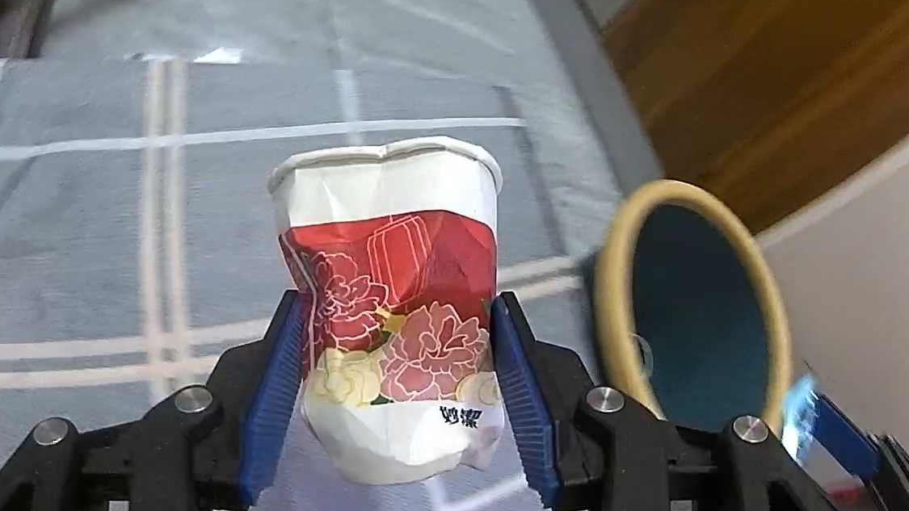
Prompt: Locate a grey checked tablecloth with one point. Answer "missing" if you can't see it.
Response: [44, 290]

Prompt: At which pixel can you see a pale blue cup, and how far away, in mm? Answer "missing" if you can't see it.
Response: missing

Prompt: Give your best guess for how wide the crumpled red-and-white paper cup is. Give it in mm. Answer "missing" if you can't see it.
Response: 43

